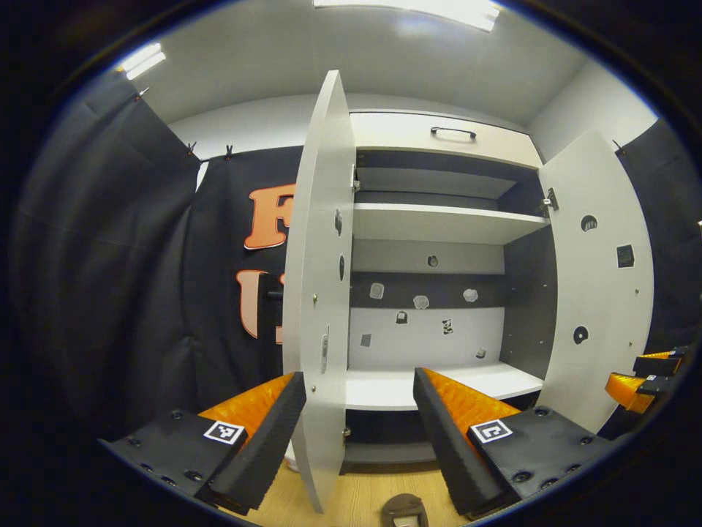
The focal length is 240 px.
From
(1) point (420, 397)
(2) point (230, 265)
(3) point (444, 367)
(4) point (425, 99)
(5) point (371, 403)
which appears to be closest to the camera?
(1) point (420, 397)

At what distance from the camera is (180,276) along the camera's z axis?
0.90 metres

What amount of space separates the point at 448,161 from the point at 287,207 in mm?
723

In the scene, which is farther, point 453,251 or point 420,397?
point 453,251

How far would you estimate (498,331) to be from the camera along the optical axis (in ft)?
2.12

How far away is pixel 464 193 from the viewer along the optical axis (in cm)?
69.6

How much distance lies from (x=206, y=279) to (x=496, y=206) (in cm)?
125.8

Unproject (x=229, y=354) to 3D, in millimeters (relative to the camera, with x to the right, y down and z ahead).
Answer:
(-575, 481, 913)

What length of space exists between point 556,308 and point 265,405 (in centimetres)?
60.7

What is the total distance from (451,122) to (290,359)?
0.78 meters

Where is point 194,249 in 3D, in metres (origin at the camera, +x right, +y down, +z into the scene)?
(-0.764, -0.076, 0.953)

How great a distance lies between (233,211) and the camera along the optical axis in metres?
1.02

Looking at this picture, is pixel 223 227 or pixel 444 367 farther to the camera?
pixel 223 227

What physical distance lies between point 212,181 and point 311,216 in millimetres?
1266

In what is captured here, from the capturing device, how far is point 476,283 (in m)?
0.69

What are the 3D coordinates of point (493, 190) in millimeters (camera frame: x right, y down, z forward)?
(468, -275, 632)

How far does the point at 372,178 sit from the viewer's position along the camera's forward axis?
2.204 ft

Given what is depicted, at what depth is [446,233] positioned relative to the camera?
604 mm

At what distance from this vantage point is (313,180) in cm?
19.1

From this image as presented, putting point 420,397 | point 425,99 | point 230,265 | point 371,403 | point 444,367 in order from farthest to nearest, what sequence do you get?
point 425,99
point 230,265
point 444,367
point 371,403
point 420,397

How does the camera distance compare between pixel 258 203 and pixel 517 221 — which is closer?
pixel 517 221

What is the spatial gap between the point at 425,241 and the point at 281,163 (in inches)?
35.74

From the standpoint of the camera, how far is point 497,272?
0.68 metres
